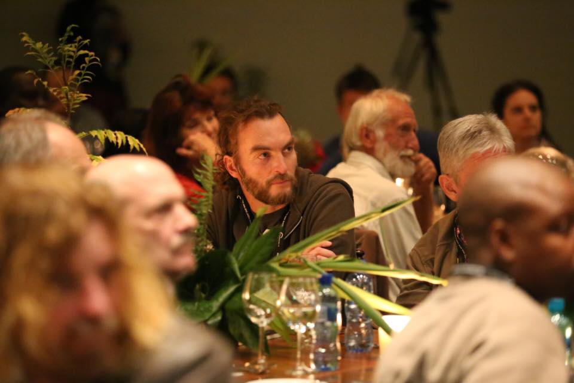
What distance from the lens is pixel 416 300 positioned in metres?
5.43

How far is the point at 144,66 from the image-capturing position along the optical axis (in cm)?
1508

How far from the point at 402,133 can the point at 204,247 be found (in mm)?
4540

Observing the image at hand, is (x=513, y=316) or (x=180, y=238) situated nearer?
(x=513, y=316)

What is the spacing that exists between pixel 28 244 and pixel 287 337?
220 centimetres

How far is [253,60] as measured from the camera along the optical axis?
15.2m

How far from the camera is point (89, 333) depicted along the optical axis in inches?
87.7

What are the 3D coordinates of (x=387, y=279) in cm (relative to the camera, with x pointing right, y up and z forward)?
(40, -35, 675)

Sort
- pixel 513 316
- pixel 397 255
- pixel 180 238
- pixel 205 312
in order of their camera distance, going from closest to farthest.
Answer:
pixel 513 316
pixel 180 238
pixel 205 312
pixel 397 255

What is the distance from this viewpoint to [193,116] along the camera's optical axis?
8.69 metres

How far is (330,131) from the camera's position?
15364 millimetres

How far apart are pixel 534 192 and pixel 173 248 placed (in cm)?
72

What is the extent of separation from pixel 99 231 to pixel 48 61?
2978 mm

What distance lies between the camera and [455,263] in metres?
5.61

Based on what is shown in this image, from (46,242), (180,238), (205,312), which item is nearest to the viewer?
(46,242)

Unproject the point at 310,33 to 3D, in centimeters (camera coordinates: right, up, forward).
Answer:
(21, 144, 1530)

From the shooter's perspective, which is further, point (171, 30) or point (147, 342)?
point (171, 30)

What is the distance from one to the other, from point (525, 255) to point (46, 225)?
1.06m

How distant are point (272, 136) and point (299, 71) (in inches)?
343

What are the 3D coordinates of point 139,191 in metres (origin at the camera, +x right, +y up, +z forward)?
(-0.28, 0.00, 3.20)

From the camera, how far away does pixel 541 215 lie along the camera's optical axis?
9.64 feet

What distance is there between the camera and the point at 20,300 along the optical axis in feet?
7.19

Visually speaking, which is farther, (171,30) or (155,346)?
(171,30)
